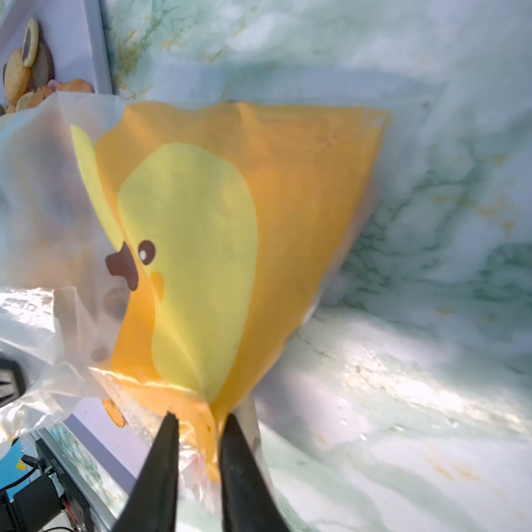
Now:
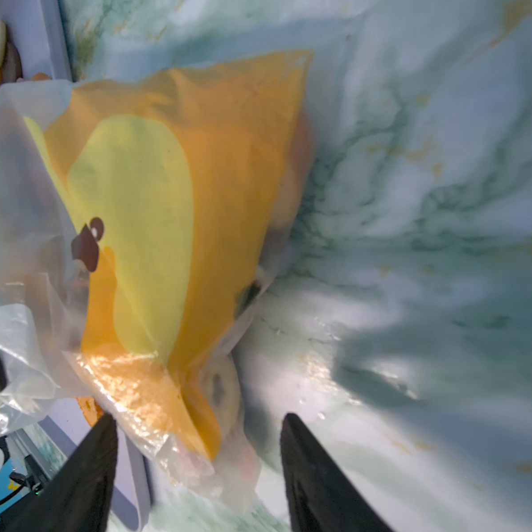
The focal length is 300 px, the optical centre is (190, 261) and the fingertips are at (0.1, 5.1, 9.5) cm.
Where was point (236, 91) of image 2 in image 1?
[309, 140]
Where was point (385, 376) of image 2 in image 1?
[434, 409]
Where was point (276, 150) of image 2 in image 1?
[346, 201]
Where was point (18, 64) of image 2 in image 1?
[50, 65]
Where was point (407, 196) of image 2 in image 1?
[473, 247]
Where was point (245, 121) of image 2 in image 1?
[318, 170]
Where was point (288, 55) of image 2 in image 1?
[366, 113]
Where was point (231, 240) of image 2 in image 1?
[293, 283]
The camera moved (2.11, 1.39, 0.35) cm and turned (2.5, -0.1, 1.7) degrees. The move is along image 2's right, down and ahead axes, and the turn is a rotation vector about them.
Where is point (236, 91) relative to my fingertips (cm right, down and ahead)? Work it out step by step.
In image 1: (309, 140)
Lens distortion: small
With the camera's turn undone = (309, 140) rotated by (-2.5, 0.1, -1.7) degrees = (304, 151)
Disparity in x = 304 - 236 = 68 px
Pixels from centre = 304 - 190 = 114 px
Depth = (focal length × move right - pixels from centre × move ahead) / disparity = (300 × 2.11 - 114 × 0.35) / 68 = (633 - 39.9) / 68 = 593.1 / 68 = 8.7 cm
Right of the camera ≈ 1.3 cm
Down from the camera ≈ -4.6 cm
From the fingertips = (right, down, depth) - fingertips = (1.3, -4.6, 8.7) - (0.1, 5.1, 9.5) = (1.2, -9.7, -0.8) cm
Is that point where the fingertips would close? no
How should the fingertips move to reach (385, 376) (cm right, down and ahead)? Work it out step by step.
In image 1: (434, 409)
Lens distortion: small
With the camera's turn undone = (434, 409) rotated by (-2.5, 0.1, -1.7) degrees = (445, 418)
Disparity in x = 445 - 385 = 60 px
Pixels from centre = 445 - 190 = 255 px
Depth = (focal length × move right - pixels from centre × move ahead) / disparity = (300 × 2.11 - 255 × 0.35) / 60 = (633 - 89.25) / 60 = 543.75 / 60 = 9.1 cm
Right of the camera ≈ 5.9 cm
Down from the camera ≈ 3.3 cm
From the fingertips = (right, down, depth) - fingertips = (5.9, 3.3, 9.1) - (0.1, 5.1, 9.5) = (5.8, -1.8, -0.4) cm
Is that point where the fingertips would close? no
